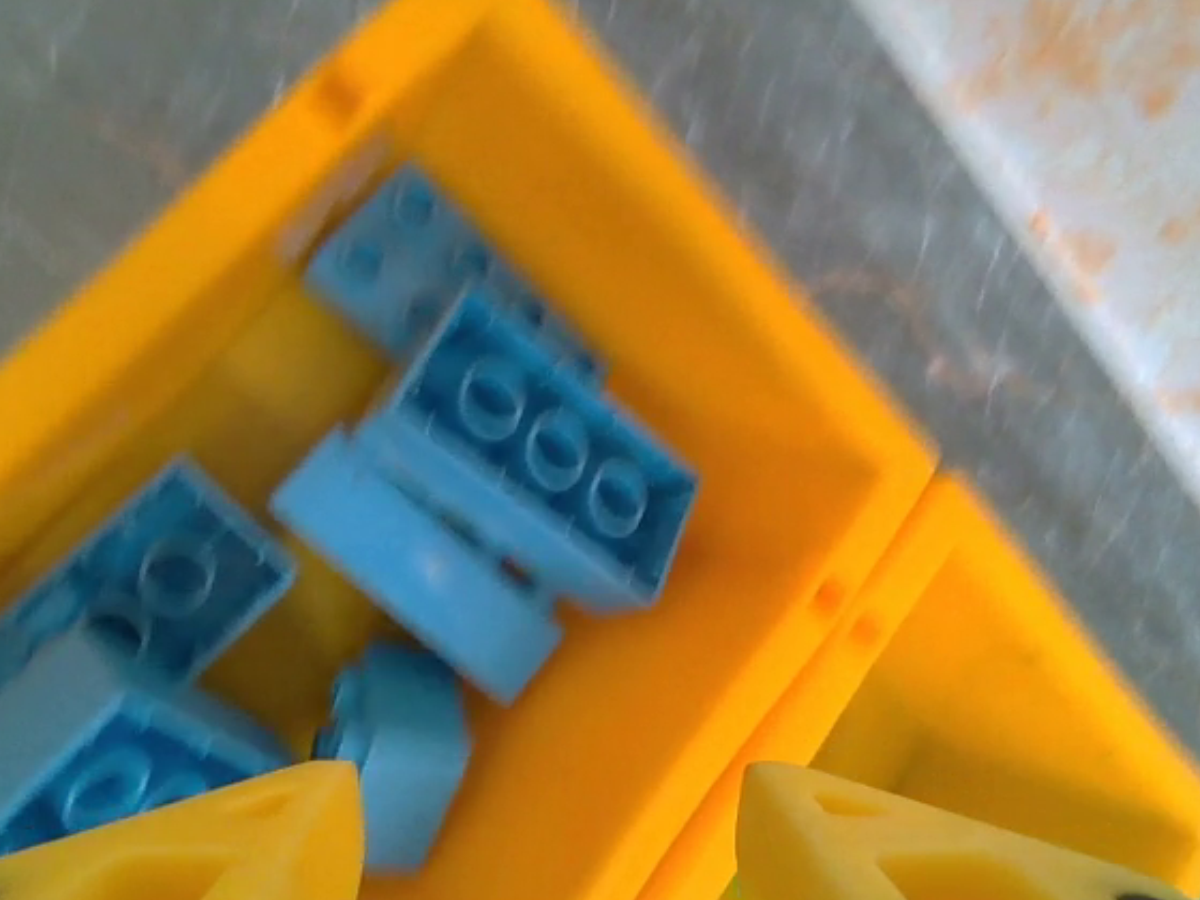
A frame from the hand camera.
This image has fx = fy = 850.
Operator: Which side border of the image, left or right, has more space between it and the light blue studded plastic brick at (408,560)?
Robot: right
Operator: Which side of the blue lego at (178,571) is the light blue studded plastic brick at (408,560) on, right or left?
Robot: right
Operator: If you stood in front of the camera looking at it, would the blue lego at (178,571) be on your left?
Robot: no
